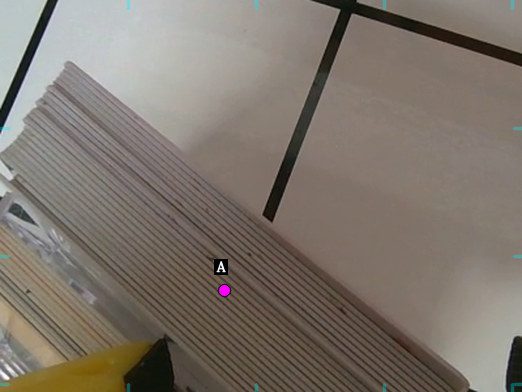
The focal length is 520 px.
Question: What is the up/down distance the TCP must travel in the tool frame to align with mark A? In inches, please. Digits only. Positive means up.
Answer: 0.8

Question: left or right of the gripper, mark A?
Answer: left

